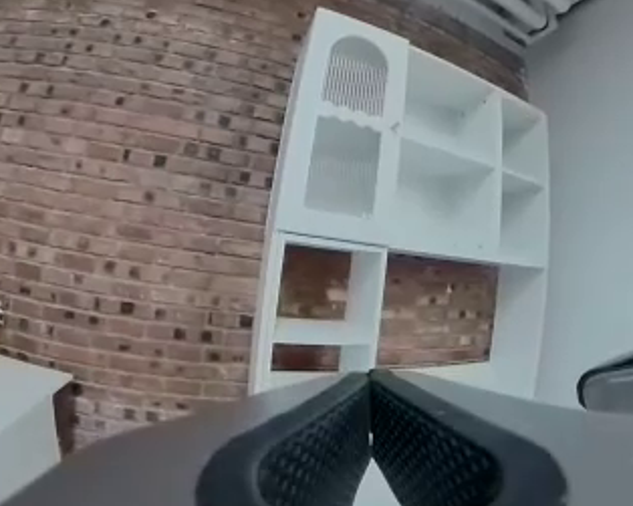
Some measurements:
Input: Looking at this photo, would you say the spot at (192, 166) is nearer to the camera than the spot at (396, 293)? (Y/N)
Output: Y
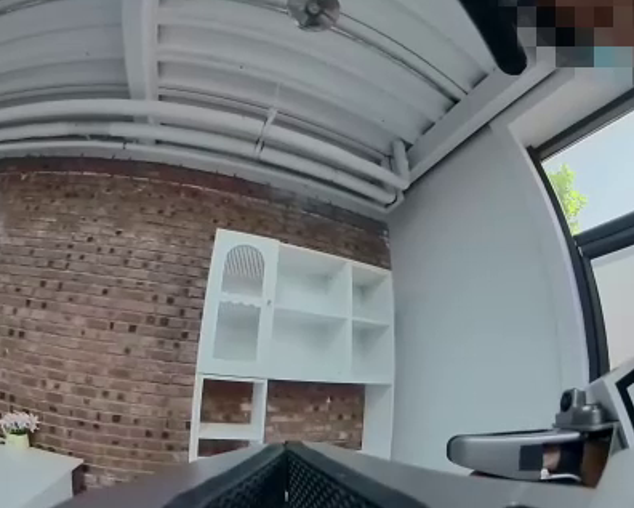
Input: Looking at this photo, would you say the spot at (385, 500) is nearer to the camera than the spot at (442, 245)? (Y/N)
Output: Y
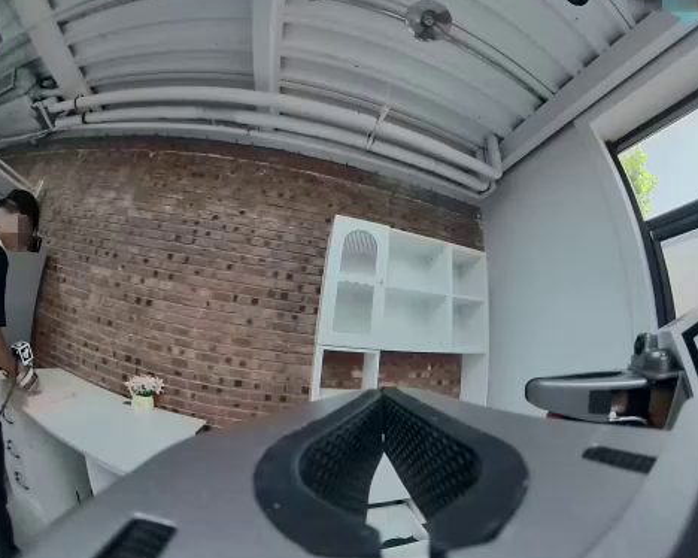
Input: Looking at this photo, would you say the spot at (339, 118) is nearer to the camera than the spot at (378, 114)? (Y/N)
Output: Y
